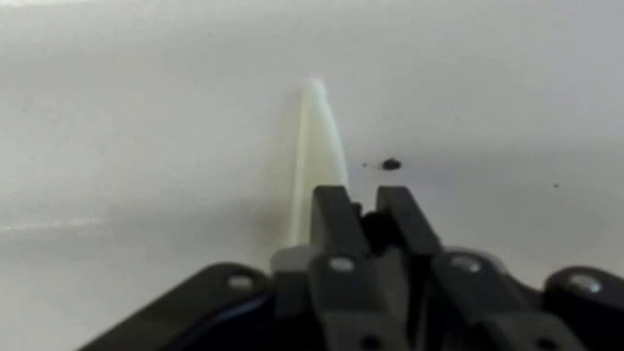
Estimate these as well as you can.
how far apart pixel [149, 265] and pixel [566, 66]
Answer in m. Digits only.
0.127
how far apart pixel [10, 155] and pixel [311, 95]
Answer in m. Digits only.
0.083
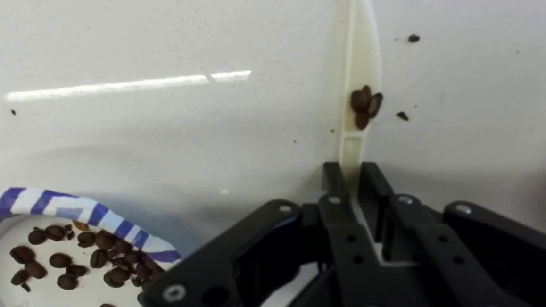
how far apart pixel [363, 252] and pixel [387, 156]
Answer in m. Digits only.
0.086
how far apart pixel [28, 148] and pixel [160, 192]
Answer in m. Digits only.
0.063
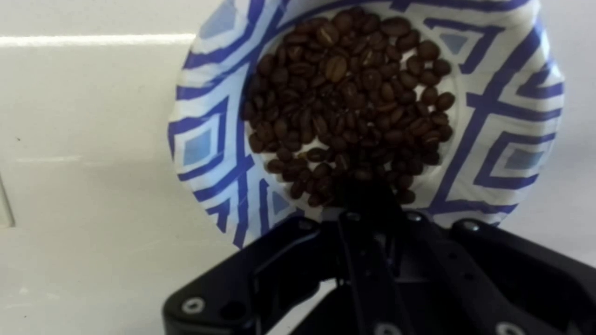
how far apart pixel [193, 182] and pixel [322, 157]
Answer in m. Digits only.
0.065
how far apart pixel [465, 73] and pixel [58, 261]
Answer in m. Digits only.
0.247
